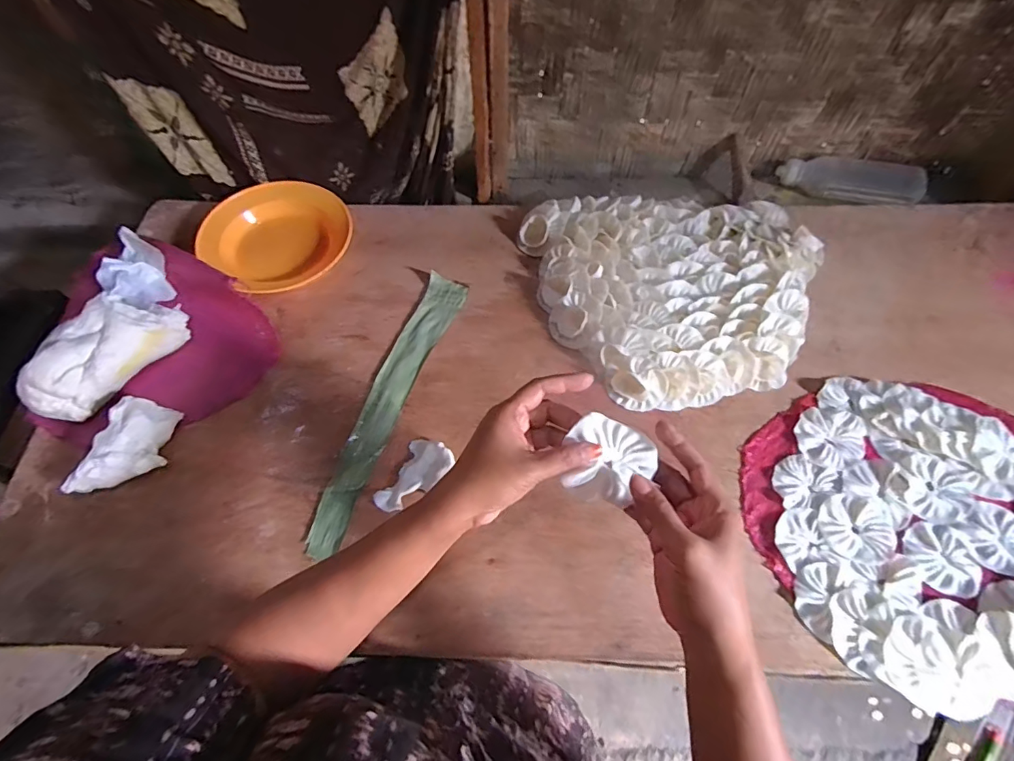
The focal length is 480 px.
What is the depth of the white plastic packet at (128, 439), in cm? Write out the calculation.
Endpoints: (142, 398), (81, 494)
Physical span ≈ 13.4 cm
Span in the image = √((142 − 81)² + (494 − 398)²) = 114 px
Distance from the camera = focal length × physical span / span in the image = 480 × 13.4 / 114 = 56.4 cm
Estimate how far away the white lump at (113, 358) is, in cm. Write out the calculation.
Endpoints: (38, 415), (179, 307)
Physical span ≈ 22.4 cm
Span in the image = √((179 − 38)² + (415 − 307)²) = 178 px
Distance from the camera = focal length × physical span / span in the image = 480 × 22.4 / 178 = 60.4 cm
